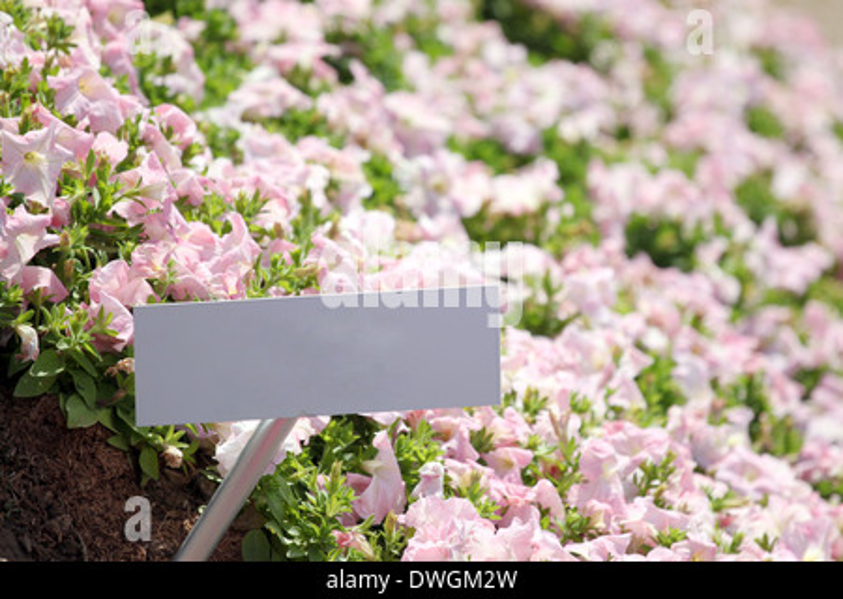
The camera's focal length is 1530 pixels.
the white label card end-to-end length (cm) = 24.5
max dimension of the pale pink flower at (383, 483) (cm) = 6.9
d(the metal sign stake at (235, 489), the white label card at (315, 354)) (cm) = 11.3
